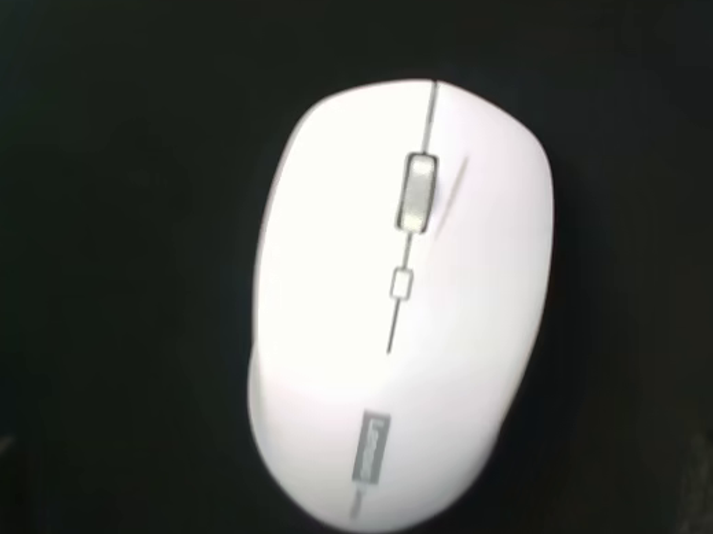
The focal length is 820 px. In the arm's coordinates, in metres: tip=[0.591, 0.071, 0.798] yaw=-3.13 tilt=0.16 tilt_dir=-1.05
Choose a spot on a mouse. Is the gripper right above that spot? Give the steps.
Mouse: pixel (400, 306)
Spot straight below the gripper: (360, 361)
Gap right in the picture ≈ 0.008 m
Gap up in the picture ≈ 0.010 m
Picture right, in the arm's axes = (cos(yaw), sin(yaw)) = (cos(-3.13), sin(-3.13)) = (-1.000, -0.012)
Picture up, in the arm's axes = (-sin(yaw), cos(yaw)) = (0.012, -1.000)
Move = gap right × picture right + gap up × picture up = 0.008 × (-1.000, -0.012) + 0.010 × (0.012, -1.000) = (-0.008, -0.010) m
Target = tip + move = (0.591, 0.071) + (-0.008, -0.010) = (0.583, 0.061) m
Distance to move = √((-0.008)² + (-0.010)²) = 0.013 m
Lined up (within 0.02 m)? 0.013 < 0.02, so yes
